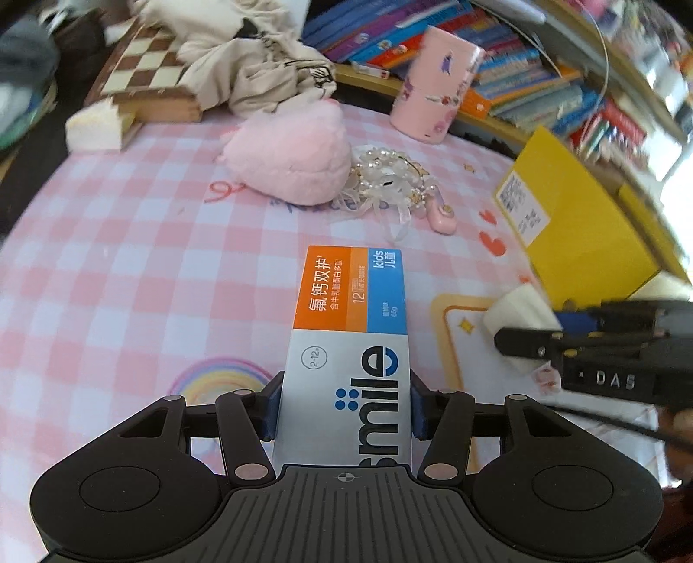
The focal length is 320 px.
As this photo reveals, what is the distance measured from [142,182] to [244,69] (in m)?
0.17

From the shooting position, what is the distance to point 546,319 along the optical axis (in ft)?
0.62

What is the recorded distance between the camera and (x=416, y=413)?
4.34 inches

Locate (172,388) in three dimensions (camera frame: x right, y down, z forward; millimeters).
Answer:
(-94, 48, 151)

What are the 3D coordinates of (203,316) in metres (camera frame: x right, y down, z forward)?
(-0.086, 0.010, 0.180)

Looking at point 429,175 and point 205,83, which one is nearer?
point 205,83

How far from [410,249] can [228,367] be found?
17.1 centimetres

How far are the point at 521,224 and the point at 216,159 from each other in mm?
330

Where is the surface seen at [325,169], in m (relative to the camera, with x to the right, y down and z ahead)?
(-0.016, -0.091, 0.215)

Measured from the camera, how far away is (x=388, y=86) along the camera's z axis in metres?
0.42

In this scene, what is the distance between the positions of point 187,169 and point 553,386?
1.212ft

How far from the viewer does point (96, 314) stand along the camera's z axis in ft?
0.51

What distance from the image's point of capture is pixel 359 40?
0.40 metres

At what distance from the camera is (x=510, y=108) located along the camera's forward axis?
495 millimetres

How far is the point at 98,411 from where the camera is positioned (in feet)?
0.42

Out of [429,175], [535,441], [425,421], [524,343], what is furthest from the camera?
[429,175]

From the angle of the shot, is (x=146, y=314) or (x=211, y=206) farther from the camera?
(x=211, y=206)

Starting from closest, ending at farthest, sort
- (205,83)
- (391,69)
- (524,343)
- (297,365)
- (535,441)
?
(535,441)
(297,365)
(524,343)
(205,83)
(391,69)

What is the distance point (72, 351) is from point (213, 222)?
0.14 meters

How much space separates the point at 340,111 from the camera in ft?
0.73

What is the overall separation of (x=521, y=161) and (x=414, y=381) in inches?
12.77

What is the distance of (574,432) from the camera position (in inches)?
2.52

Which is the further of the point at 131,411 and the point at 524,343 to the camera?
the point at 524,343
